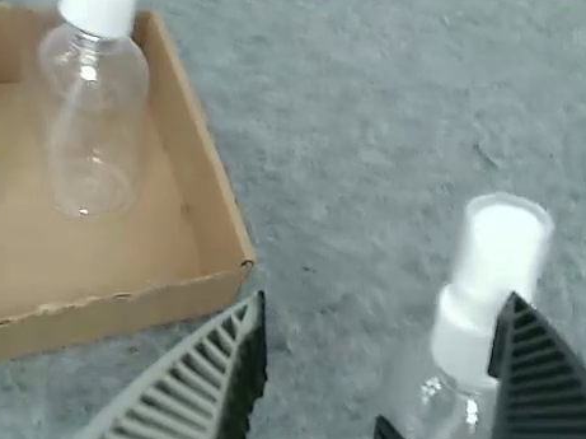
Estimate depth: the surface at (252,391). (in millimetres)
114
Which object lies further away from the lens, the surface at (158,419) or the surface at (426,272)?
surface at (426,272)
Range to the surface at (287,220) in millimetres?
375
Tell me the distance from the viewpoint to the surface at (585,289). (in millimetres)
412
